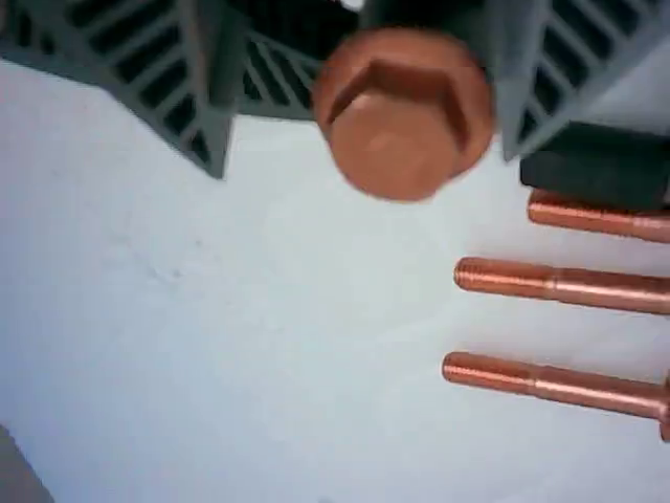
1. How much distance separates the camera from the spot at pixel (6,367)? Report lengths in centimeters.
Depth: 22 centimeters.
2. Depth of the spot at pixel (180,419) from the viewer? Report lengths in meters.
It's about 0.22 meters away.
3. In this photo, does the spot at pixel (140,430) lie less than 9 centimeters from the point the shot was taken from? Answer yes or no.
no
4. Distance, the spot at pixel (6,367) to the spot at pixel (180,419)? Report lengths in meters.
roughly 0.08 meters
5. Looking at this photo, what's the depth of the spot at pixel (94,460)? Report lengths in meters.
0.21 meters from the camera.
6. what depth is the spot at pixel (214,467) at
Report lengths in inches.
9 inches, roughly.
